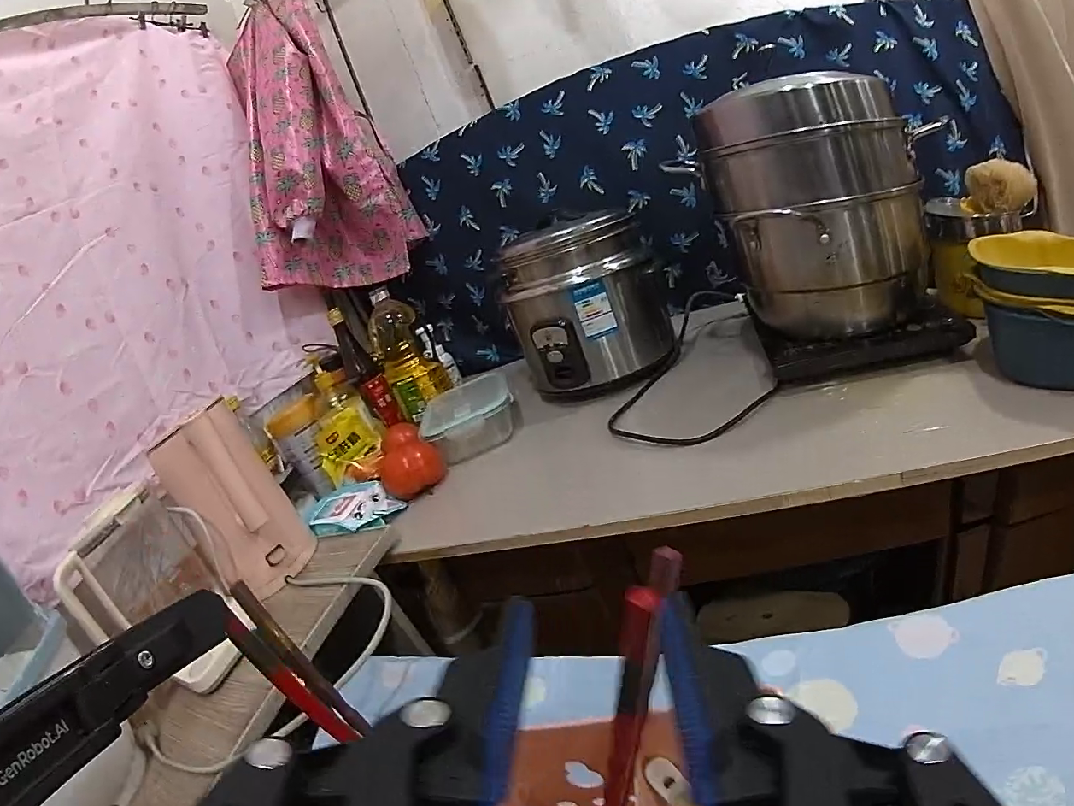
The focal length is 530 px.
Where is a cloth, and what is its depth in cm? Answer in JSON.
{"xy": [319, 160], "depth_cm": 75.6}
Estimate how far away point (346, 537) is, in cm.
63.0
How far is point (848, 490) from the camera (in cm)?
44.1
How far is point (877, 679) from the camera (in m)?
0.295
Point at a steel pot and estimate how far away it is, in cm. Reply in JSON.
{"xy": [584, 295], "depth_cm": 70.4}
